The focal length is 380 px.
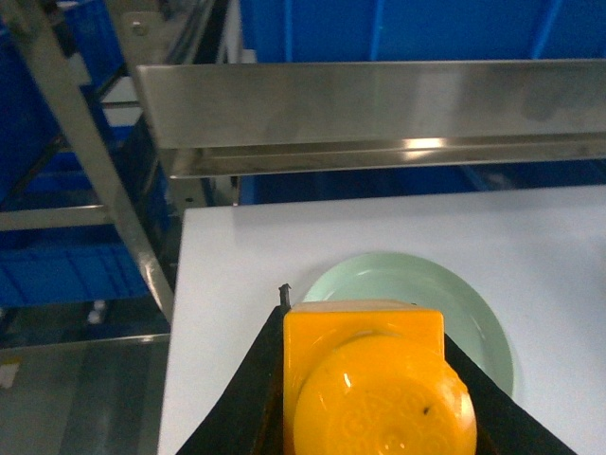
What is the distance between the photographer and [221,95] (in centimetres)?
29.8

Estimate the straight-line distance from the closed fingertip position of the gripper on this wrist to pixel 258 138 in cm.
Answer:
25.3

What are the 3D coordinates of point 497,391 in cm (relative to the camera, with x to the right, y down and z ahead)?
(3.4, 2.9, 6.9)

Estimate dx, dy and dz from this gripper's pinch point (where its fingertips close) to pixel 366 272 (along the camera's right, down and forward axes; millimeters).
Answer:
(46, 14, 272)

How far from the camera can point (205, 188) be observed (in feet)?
1.844

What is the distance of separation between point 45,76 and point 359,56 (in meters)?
0.320

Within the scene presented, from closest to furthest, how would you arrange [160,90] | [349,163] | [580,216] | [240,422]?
[240,422], [160,90], [349,163], [580,216]

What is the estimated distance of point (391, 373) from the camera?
6.0cm

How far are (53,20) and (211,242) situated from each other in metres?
0.254

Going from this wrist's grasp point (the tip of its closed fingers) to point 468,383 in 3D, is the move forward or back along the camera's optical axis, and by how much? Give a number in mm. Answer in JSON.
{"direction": "back", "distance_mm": 30}

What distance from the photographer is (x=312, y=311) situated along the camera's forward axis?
0.076 m

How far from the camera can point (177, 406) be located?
30.0 centimetres

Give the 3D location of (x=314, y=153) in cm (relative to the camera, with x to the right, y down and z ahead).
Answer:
(0.4, -7.7, 36.0)

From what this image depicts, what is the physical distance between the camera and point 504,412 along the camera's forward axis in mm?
64

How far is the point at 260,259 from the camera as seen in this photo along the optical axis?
15.34 inches

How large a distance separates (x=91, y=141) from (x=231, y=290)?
255 mm

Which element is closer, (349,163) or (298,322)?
(298,322)

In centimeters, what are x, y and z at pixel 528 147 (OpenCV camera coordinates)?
(20.9, -8.4, 36.5)

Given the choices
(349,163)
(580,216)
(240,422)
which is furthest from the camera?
(580,216)

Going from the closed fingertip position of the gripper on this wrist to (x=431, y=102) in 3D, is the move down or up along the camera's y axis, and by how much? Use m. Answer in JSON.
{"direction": "up", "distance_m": 0.133}

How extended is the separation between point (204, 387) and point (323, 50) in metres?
0.282

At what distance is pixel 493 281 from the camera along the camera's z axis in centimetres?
38.6

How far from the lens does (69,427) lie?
3.139 ft

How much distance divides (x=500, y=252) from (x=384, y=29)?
258mm

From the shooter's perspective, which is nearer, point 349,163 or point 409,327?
point 409,327

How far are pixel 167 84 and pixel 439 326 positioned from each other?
0.941 ft

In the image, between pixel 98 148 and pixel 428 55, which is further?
pixel 98 148
